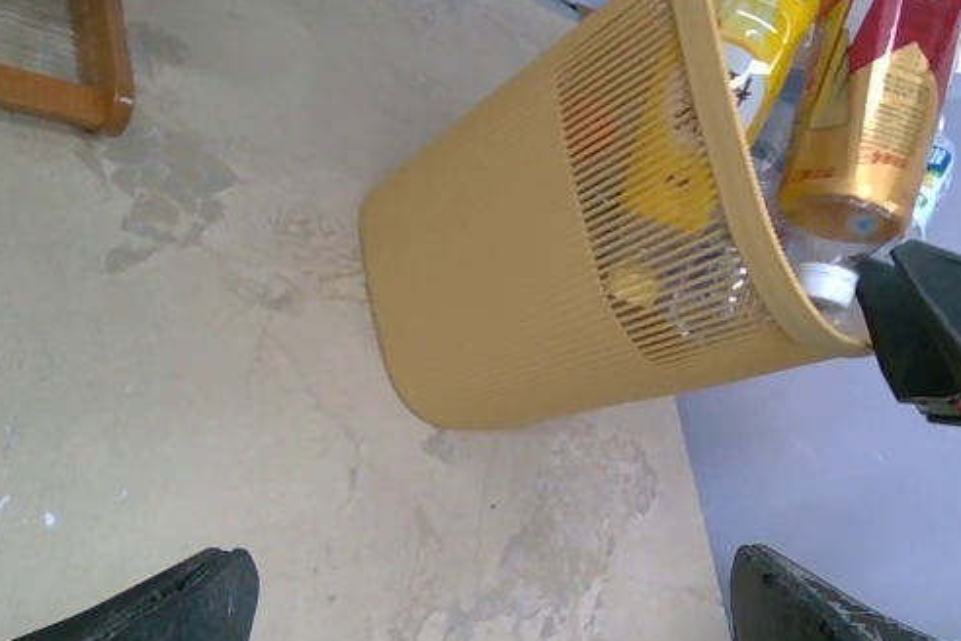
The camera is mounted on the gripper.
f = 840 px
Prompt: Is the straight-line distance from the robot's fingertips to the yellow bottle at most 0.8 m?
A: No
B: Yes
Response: B

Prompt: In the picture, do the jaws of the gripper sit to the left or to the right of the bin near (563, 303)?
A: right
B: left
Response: B

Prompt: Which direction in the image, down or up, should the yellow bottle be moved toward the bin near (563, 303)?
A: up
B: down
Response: B

